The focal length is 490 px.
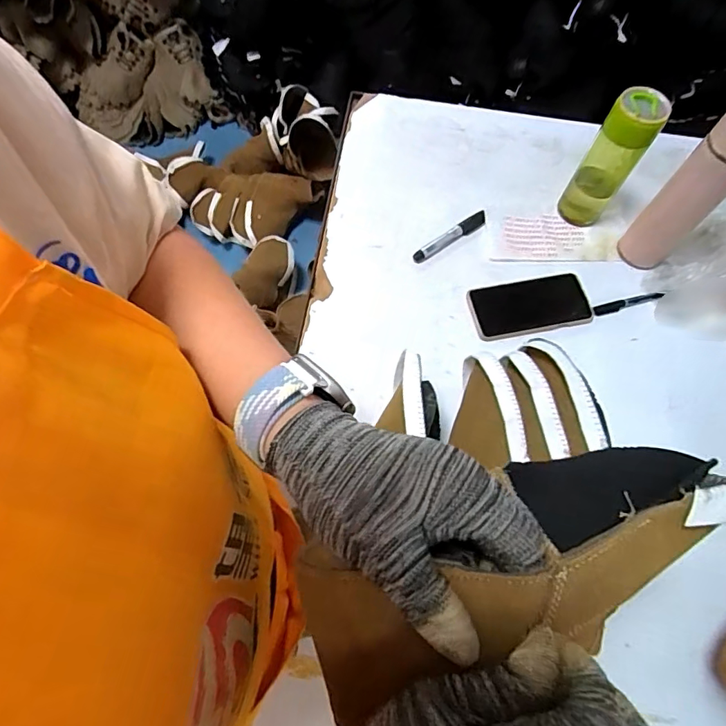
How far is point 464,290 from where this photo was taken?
691 millimetres

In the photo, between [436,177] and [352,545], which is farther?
[436,177]

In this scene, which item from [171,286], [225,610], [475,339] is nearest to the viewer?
[225,610]

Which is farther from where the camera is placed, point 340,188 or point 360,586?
point 340,188

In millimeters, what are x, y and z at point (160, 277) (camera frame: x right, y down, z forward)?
(-126, -53, 307)

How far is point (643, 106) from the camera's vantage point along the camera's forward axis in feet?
1.990

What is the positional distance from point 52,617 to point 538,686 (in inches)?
7.36

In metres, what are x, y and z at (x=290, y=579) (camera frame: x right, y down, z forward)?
(-0.064, 0.189, 0.431)

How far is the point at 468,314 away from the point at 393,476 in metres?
0.489

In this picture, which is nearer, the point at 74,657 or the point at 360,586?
the point at 74,657

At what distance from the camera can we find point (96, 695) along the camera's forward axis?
0.589 feet

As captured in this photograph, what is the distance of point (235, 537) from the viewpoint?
28.3 cm

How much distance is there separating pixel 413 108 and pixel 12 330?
827 millimetres

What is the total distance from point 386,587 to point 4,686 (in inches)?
5.45

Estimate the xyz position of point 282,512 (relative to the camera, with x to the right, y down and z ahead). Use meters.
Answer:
(-0.072, 0.134, 0.442)

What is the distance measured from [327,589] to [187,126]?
1950 mm

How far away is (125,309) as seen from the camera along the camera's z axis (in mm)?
227

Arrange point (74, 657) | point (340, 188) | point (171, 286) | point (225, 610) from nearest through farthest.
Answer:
point (74, 657)
point (225, 610)
point (171, 286)
point (340, 188)

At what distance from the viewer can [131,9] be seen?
5.227ft

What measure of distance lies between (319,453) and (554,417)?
0.314 m

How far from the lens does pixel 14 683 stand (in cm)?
15.6

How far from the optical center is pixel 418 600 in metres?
0.217

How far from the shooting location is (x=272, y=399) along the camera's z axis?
10.09 inches
